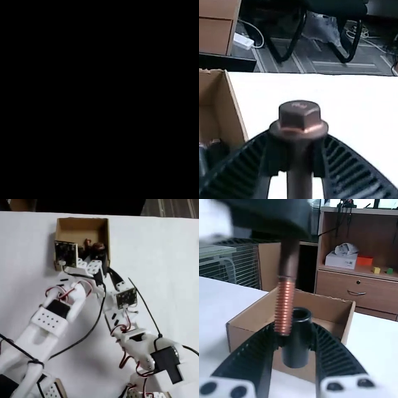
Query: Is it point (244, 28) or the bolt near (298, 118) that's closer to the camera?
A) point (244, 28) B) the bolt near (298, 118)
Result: B)
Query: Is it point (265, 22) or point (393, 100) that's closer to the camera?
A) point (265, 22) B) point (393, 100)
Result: B)
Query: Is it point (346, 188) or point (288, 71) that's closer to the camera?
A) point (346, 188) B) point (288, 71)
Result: A)
